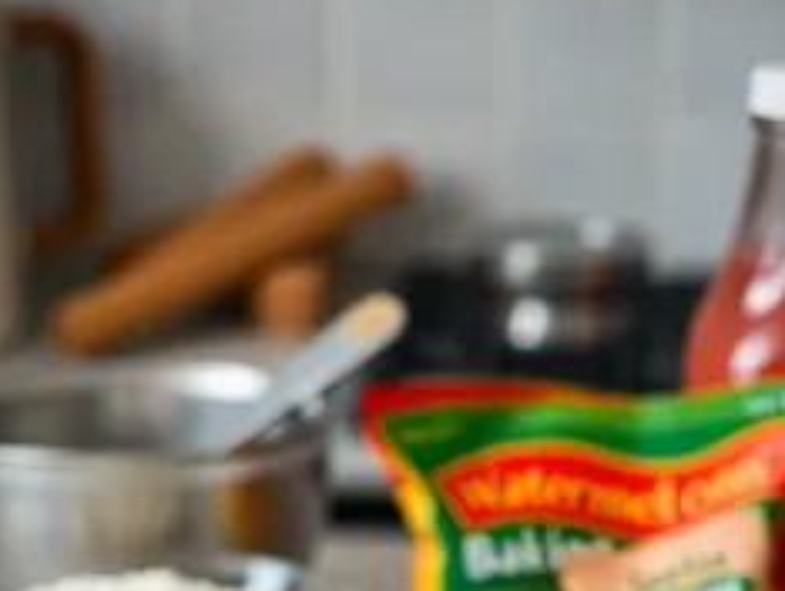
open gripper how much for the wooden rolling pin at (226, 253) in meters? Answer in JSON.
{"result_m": 0.03}
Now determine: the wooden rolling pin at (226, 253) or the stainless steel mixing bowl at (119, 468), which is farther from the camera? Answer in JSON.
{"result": "wooden rolling pin"}
